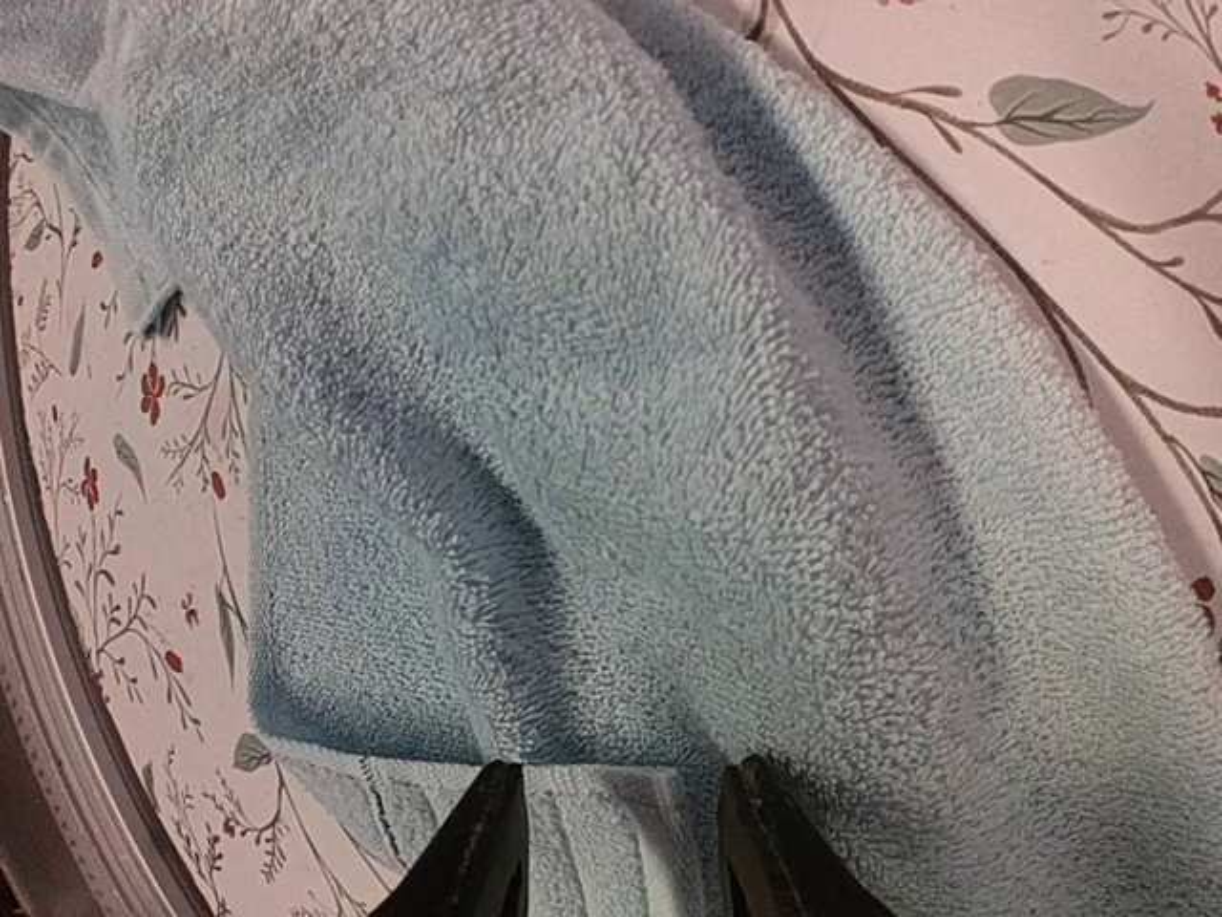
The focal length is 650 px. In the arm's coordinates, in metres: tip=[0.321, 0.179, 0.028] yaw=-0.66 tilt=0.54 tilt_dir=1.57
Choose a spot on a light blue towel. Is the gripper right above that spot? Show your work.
Light blue towel: at (676, 459)
Where the gripper would land: (646, 756)
Error right in the image ≈ 0.009 m
Error up in the image ≈ 0.052 m
Image right, in the arm's axes = (cos(yaw), sin(yaw)) = (cos(-0.66), sin(-0.66)) = (0.790, -0.613)
Image up, in the arm's axes = (-sin(yaw), cos(yaw)) = (0.613, 0.790)
Move = error right × image right + error up × image up = 0.009 × (0.790, -0.613) + 0.052 × (0.613, 0.790) = (0.039, 0.036) m
Target = tip + move = (0.321, 0.179) + (0.039, 0.036) = (0.360, 0.215) m
Distance to move = √(0.039² + 0.036²) = 0.053 m
Lined up (within 0.02 m)? 0.053 ≥ 0.02, so no
